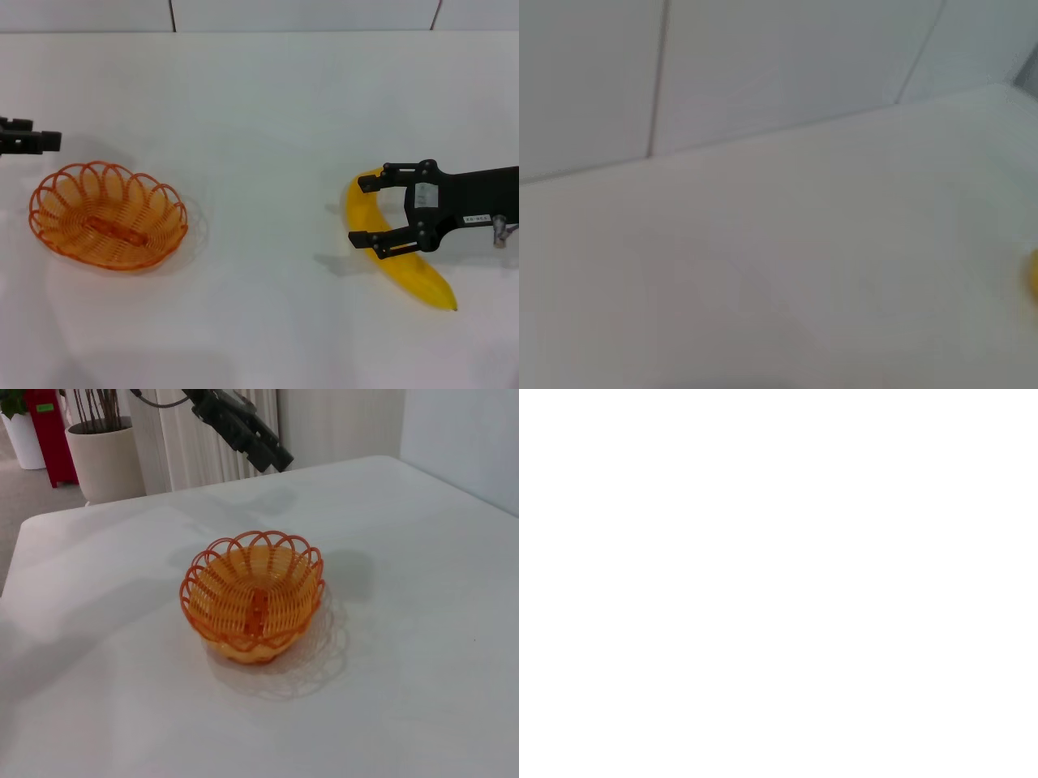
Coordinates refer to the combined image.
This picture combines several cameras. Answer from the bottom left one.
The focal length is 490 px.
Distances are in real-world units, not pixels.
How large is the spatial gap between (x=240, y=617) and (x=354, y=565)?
15.2 cm

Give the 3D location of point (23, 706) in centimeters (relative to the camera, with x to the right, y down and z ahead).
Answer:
(-18.2, 9.2, 37.3)

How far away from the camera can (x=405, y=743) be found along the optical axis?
0.32m

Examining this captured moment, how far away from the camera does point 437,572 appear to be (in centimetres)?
49.4

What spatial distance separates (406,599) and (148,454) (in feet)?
4.71

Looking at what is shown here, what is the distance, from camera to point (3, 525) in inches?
88.22

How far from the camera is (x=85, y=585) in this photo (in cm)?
52.6

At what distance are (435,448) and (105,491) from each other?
1599 millimetres

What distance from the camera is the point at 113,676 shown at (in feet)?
1.30

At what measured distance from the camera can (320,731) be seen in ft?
1.08

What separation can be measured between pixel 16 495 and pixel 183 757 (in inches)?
104.93

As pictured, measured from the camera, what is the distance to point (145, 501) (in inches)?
28.81

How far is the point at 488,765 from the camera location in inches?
11.71

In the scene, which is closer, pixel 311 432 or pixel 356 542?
pixel 356 542

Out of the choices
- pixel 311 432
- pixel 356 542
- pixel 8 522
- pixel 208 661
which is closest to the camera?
pixel 208 661

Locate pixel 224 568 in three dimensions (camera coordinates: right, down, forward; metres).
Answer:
(-0.039, -0.015, 0.471)

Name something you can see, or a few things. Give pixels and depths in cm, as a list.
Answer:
- potted plant [102, 450]: 192.7 cm

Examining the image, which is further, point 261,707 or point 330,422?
point 330,422
